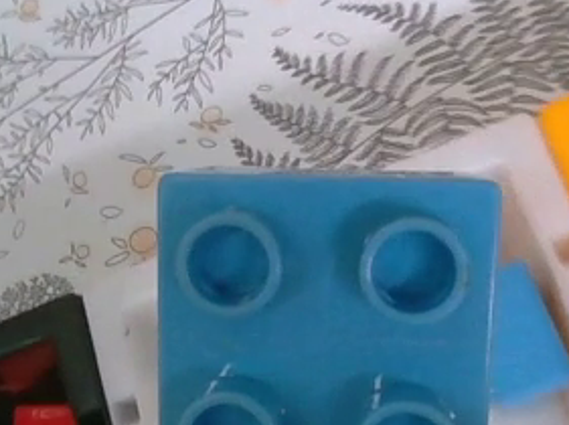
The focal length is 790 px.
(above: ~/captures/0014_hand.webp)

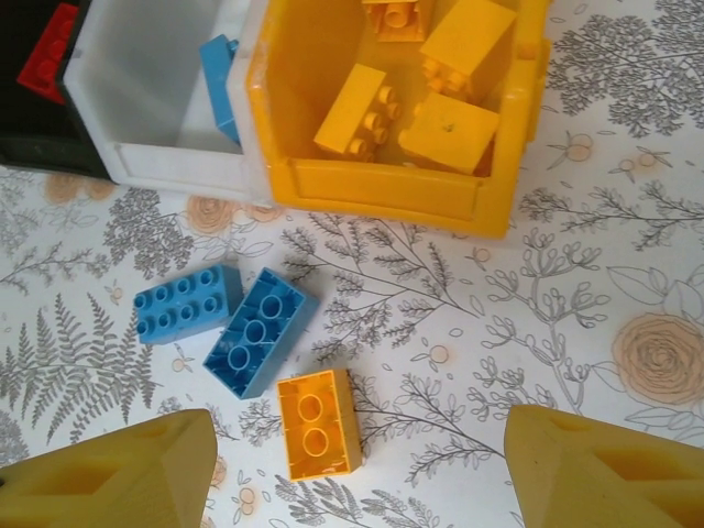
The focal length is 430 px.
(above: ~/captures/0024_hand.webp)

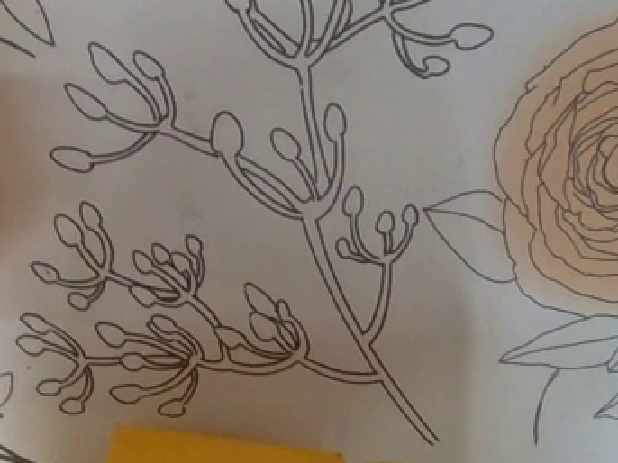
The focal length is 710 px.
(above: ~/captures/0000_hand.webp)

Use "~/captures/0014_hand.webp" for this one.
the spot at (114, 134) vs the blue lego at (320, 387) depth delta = 0.23 metres.
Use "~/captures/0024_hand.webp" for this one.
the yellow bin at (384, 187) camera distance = 0.20 metres.
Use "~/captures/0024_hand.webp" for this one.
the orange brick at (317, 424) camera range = 0.21 metres.
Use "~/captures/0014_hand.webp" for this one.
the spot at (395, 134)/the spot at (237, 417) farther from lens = The spot at (395, 134).
